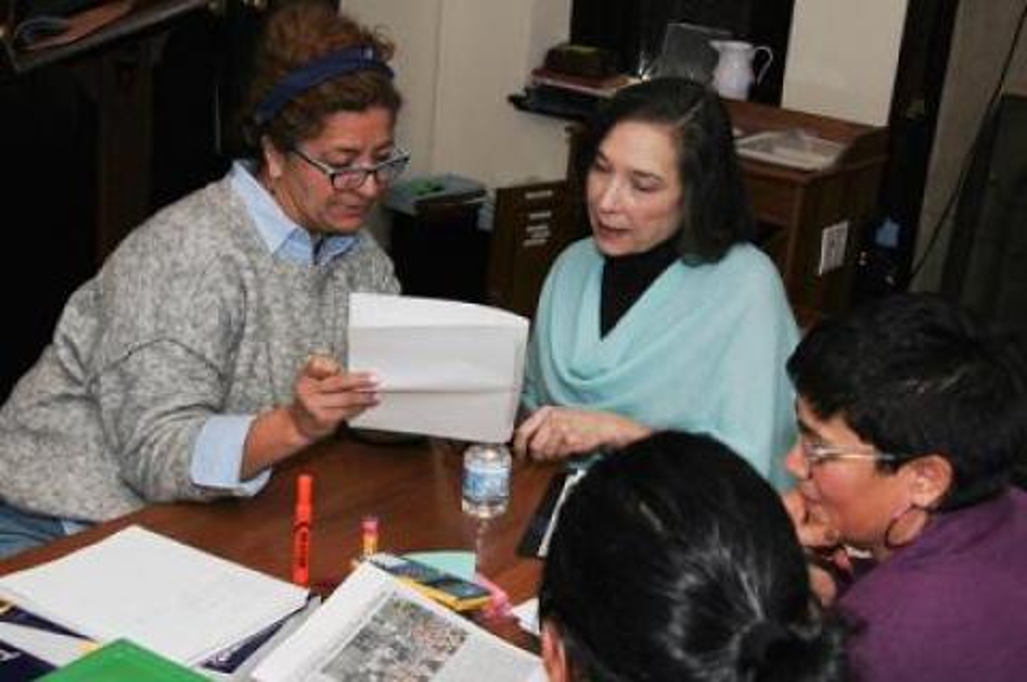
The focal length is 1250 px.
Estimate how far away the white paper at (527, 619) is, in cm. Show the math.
Opposite edges: (534, 597), (534, 636)
Real size ≈ 4.5 cm
Apparent size = 636 - 597 = 39 px
Depth = focal length · real size / apparent size = 1250 · 4.5 / 39 = 144.2 cm
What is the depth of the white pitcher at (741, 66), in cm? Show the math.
Opposite edges: (713, 70), (768, 70)
Real size ≈ 15.8 cm
Apparent size = 768 - 713 = 55 px
Depth = focal length · real size / apparent size = 1250 · 15.8 / 55 = 359.1 cm
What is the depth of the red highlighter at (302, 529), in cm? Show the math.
Opposite edges: (306, 473), (298, 585)
Real size ≈ 13.3 cm
Apparent size = √((306 - 298)² + (585 - 473)²) = 112 px
Depth = focal length · real size / apparent size = 1250 · 13.3 / 112 = 148.4 cm
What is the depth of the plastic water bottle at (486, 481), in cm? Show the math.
Opposite edges: (488, 443), (484, 519)
Real size ≈ 10.2 cm
Apparent size = √((488 - 484)² + (519 - 443)²) = 76 px
Depth = focal length · real size / apparent size = 1250 · 10.2 / 76 = 167.8 cm
